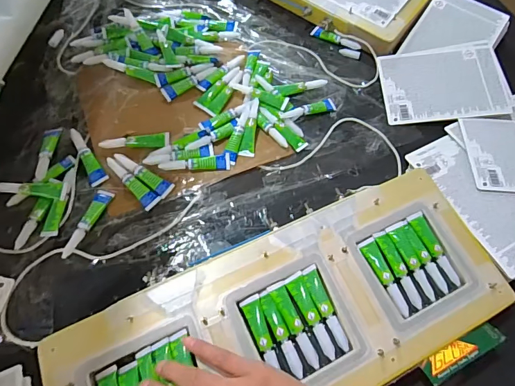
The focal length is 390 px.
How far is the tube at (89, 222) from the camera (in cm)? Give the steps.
Edges: (107, 191), (62, 259)
True size ≈ 9.0 cm
Size in the image = √((107 − 62)² + (259 − 191)²) = 82 px
Depth = focal length × true size ÷ size in the image = 390 × 9.0 ÷ 82 = 42.8 cm
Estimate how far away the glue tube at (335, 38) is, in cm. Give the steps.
Edges: (311, 30), (361, 48)
True size ≈ 8.3 cm
Size in the image = √((361 − 311)² + (48 − 30)²) = 53 px
Depth = focal length × true size ÷ size in the image = 390 × 8.3 ÷ 53 = 61.1 cm
